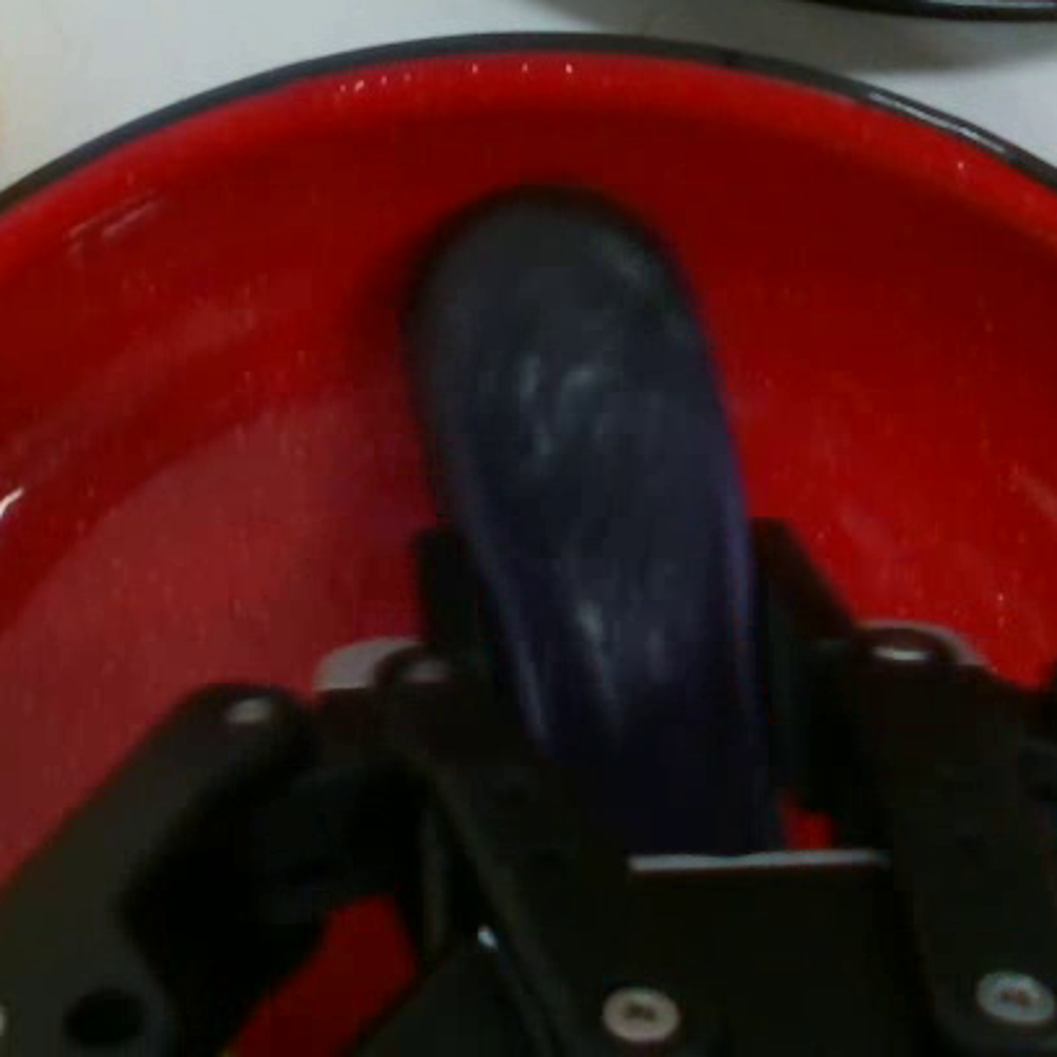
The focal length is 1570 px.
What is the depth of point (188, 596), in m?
0.22
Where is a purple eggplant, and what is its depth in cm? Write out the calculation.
Pixel: (588, 460)
Endpoints: (472, 560), (743, 498)
Apparent size = sqrt((743 - 472)**2 + (560 - 498)**2) = 278 px
Actual size ~ 3.2 cm
Distance = focal length * actual size / apparent size = 1570 * 3.2 / 278 = 18.1 cm
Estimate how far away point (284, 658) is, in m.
0.22
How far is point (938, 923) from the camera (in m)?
0.10
